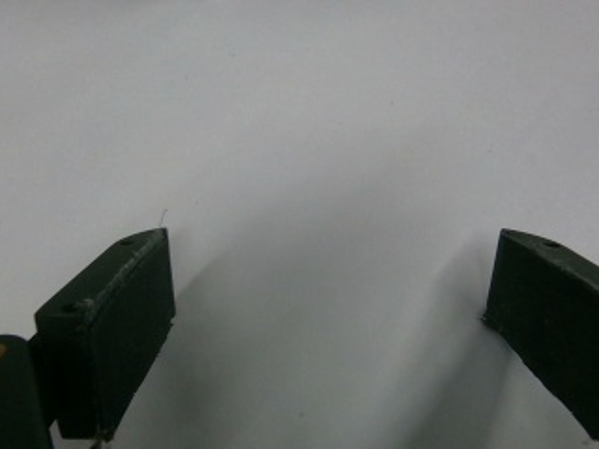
The camera is separated from point (336, 128) by 14 centimeters.
Given point (40, 128) and point (90, 255), the farther one from the lens is point (40, 128).
The camera's distance to point (43, 219) comes out to 12 centimeters.
Between point (294, 92) and point (590, 333), the more distant from the lens is point (294, 92).
In this image, the depth of point (558, 130) is roughly 14 centimeters.
